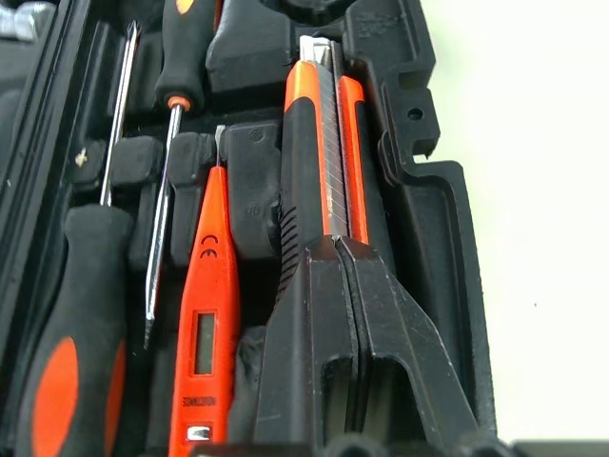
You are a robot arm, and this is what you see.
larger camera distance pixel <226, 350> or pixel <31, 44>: pixel <31, 44>
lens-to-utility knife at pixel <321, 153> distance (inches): 4.4
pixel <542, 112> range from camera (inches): 5.4
